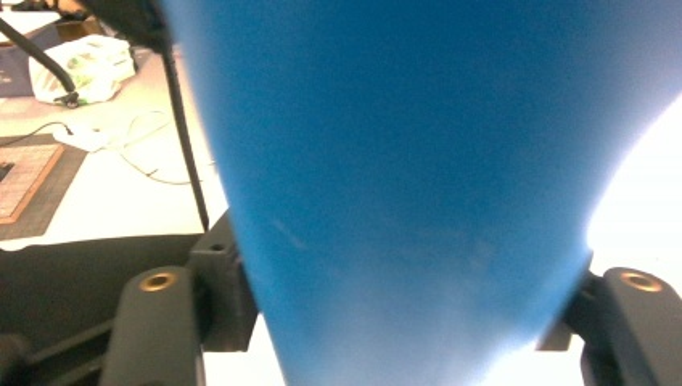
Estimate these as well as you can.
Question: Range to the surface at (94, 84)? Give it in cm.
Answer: roughly 179 cm

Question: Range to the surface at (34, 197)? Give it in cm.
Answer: roughly 123 cm

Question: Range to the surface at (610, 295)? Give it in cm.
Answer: roughly 7 cm

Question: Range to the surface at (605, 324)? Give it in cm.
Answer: roughly 6 cm

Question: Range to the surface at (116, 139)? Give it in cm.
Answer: roughly 150 cm

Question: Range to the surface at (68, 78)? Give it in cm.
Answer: roughly 167 cm

